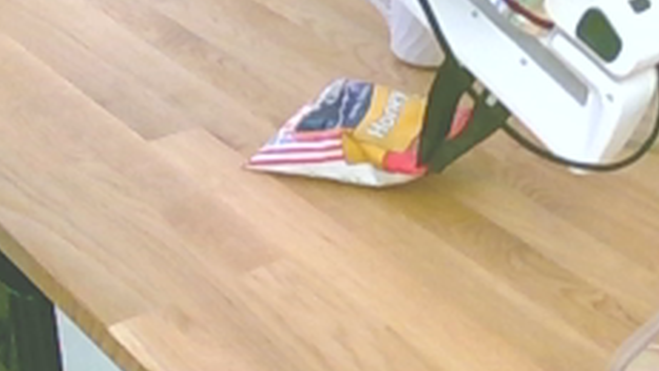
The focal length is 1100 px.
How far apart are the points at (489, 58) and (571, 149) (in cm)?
8.1
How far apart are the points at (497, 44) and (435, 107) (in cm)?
7.8
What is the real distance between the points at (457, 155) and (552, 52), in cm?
11.4
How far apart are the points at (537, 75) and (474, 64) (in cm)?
4.8
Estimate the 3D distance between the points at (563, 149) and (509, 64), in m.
0.07
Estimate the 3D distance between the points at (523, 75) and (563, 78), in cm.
2.8
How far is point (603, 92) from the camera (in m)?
0.66
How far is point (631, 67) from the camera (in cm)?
63.9
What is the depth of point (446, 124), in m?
0.78
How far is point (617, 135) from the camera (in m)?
0.69
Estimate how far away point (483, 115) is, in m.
0.74
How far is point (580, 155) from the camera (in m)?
0.70
